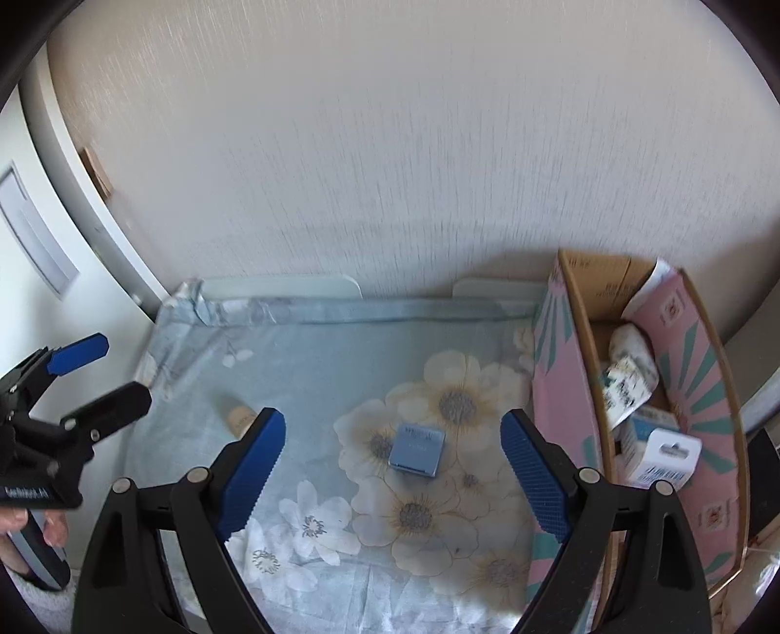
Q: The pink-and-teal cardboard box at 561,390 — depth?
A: approximately 178 millimetres
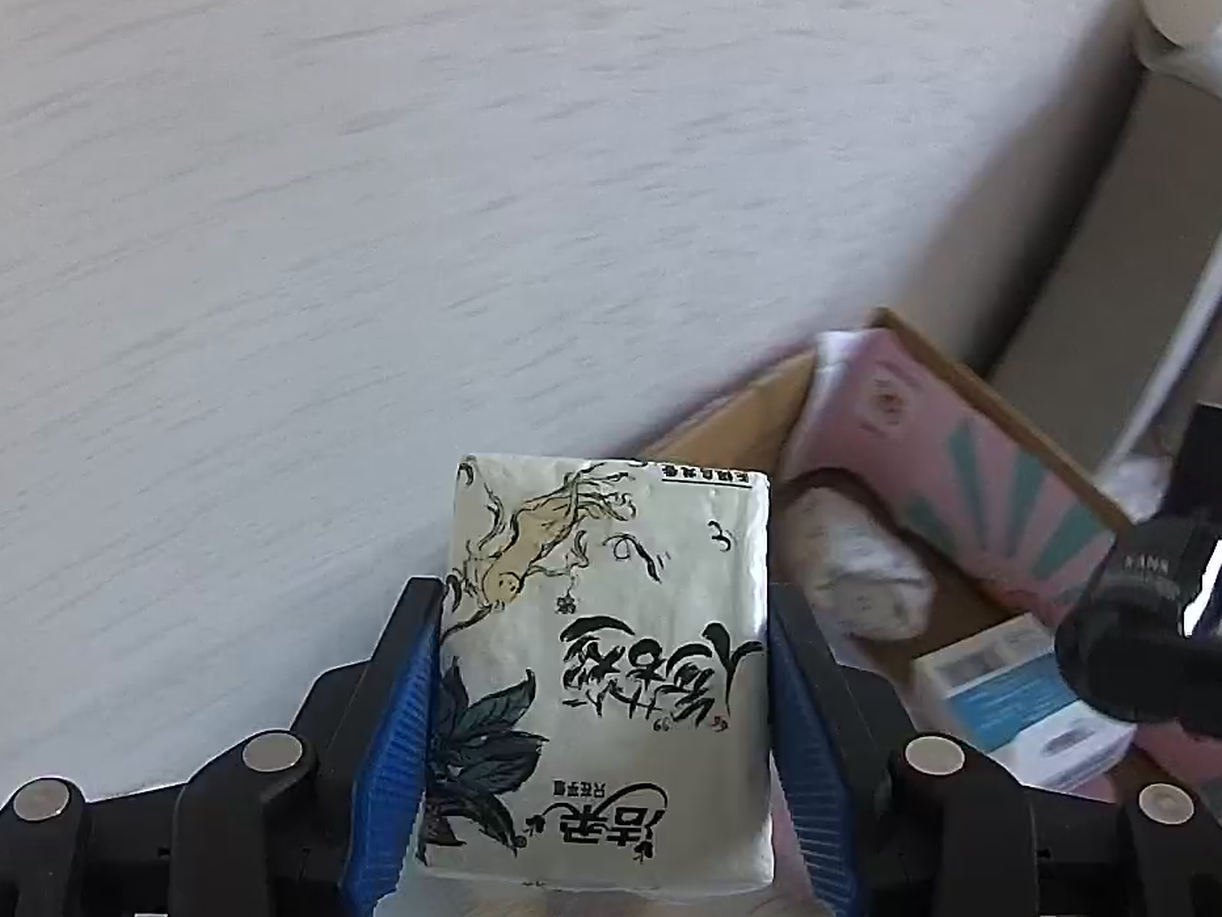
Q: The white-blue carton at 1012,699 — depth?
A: approximately 271 millimetres
